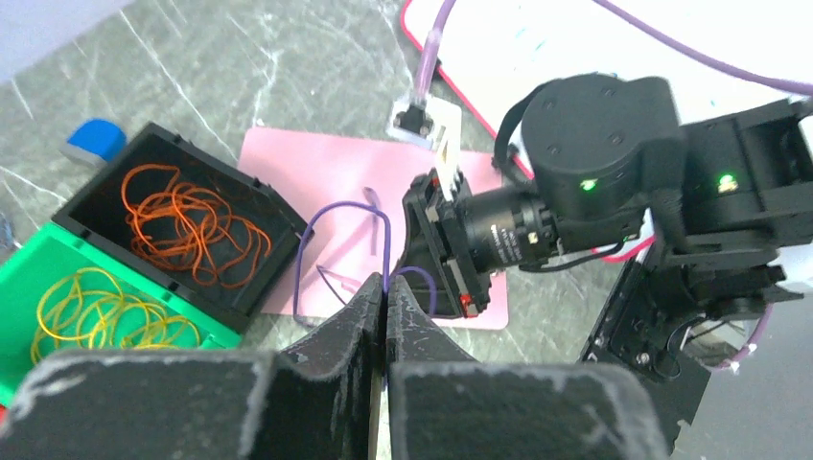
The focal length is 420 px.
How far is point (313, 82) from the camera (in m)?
0.528
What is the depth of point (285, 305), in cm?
41.8
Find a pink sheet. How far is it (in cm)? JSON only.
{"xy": [317, 168], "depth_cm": 48.2}
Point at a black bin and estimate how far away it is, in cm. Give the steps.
Pixel: (91, 216)
Edges: (103, 168), (280, 275)
Apparent size = sqrt((280 - 103)^2 + (275 - 168)^2) = 207 px
Actual size ≈ 18.2 cm
Depth = focal length * actual size / apparent size = 420 * 18.2 / 207 = 36.9 cm
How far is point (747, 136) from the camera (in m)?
0.221
